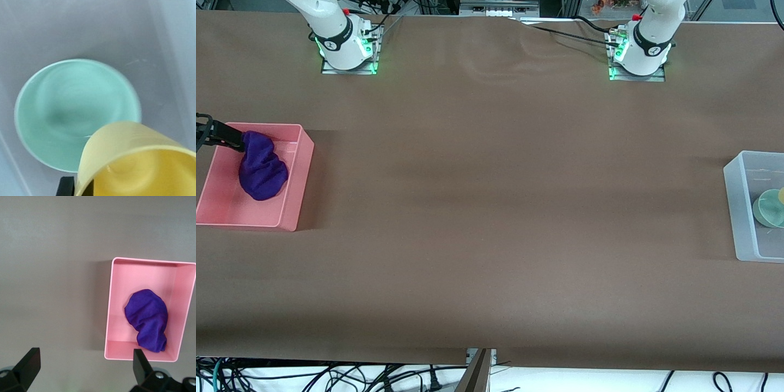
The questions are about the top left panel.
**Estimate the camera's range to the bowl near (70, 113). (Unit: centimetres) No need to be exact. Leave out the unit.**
34

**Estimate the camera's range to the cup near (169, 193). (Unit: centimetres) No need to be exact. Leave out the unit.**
21

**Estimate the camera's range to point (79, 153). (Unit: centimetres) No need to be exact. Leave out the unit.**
35

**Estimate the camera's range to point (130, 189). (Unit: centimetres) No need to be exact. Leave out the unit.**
23

